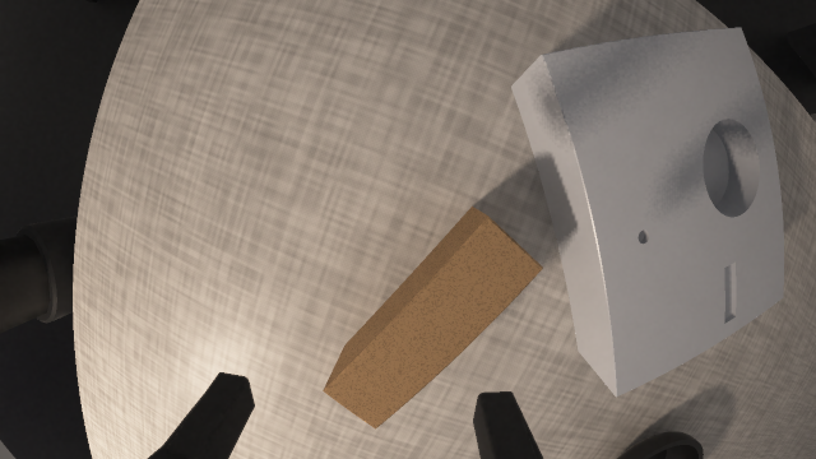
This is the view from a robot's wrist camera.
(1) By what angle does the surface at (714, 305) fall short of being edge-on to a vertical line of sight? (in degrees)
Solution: 90
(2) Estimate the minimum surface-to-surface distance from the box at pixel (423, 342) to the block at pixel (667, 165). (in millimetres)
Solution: 24
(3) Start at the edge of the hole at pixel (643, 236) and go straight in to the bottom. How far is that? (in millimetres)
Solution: 4
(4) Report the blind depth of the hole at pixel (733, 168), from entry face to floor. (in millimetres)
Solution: 25
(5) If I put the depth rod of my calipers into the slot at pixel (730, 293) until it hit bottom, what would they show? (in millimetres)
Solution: 4
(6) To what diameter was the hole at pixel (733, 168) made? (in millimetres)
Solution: 48
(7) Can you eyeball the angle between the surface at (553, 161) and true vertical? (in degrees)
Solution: 0
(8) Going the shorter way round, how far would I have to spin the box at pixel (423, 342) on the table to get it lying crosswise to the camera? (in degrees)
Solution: 49
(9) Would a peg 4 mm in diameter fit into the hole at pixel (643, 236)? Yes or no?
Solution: Yes
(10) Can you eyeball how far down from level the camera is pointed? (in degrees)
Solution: 81
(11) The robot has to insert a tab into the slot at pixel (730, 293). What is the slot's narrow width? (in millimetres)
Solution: 9
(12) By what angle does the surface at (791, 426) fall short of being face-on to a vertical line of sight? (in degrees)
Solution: 0
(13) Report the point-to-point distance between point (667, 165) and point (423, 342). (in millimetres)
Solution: 129
